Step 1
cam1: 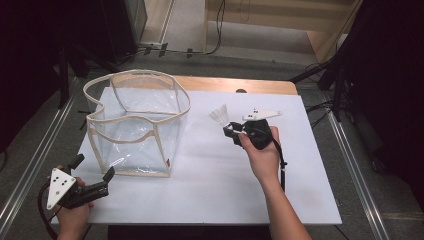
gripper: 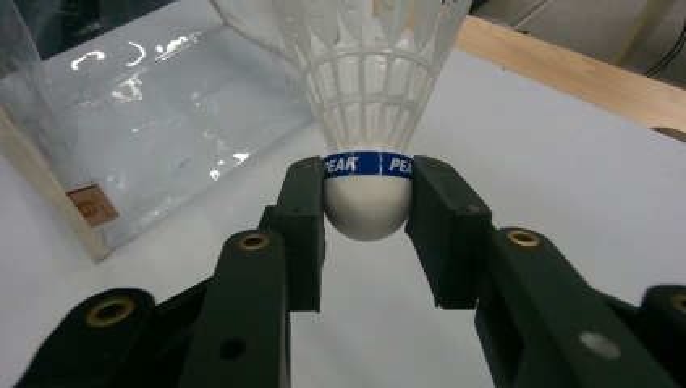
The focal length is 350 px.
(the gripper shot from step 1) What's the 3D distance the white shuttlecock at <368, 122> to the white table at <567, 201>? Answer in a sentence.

The distance separating the white shuttlecock at <368, 122> and the white table at <567, 201> is roughly 8 inches.

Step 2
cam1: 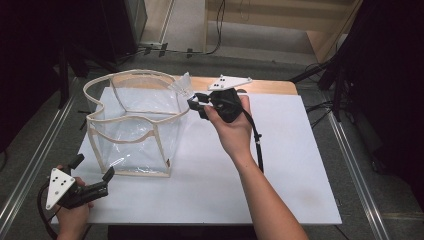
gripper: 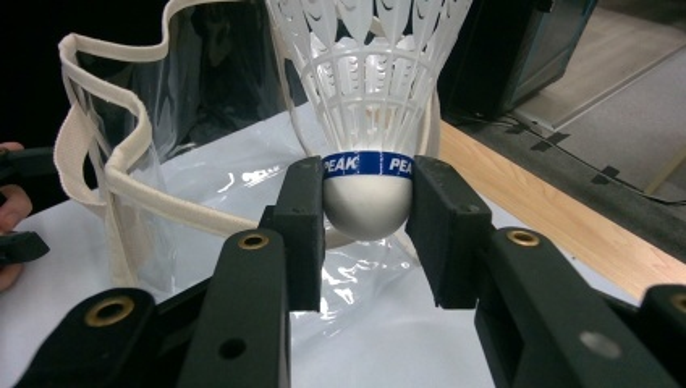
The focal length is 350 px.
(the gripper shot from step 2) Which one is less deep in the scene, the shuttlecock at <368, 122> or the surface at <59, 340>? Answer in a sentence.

Of the shuttlecock at <368, 122> and the surface at <59, 340>, the lower depth value goes to the surface at <59, 340>.

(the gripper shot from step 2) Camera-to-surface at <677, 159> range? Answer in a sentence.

The camera is separated from the surface at <677, 159> by 51 inches.

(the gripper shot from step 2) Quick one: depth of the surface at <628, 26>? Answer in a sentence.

The surface at <628, 26> is at a depth of 98 inches.

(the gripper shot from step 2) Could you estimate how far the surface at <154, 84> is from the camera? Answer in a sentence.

The image puts the surface at <154, 84> at a depth of 12 inches.

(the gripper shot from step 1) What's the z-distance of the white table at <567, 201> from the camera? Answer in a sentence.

The white table at <567, 201> has a depth from the camera of 10 inches.

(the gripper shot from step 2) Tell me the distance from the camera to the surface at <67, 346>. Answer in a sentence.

The distance between the lens and the surface at <67, 346> is 2 inches.

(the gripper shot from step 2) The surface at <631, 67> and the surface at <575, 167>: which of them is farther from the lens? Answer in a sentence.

Comparing how far the surface at <631, 67> and the surface at <575, 167> are from the camera, the farther is the surface at <631, 67>.

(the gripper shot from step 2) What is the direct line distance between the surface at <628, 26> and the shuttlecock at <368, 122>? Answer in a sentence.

The Euclidean distance from the surface at <628, 26> to the shuttlecock at <368, 122> measures 131 inches.

